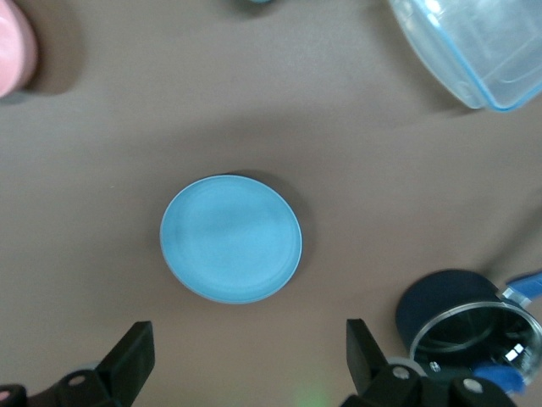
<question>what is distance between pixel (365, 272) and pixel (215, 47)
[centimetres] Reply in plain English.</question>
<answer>Best guess: 36.8 centimeters.</answer>
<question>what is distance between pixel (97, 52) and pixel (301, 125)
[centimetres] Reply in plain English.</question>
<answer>Best guess: 26.8 centimeters.</answer>
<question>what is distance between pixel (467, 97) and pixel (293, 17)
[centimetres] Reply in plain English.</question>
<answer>Best guess: 21.1 centimeters.</answer>
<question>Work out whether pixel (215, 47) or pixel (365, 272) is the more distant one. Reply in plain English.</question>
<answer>It's pixel (365, 272).</answer>
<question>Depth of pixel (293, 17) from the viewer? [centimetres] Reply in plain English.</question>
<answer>Maybe 37.7 centimeters.</answer>
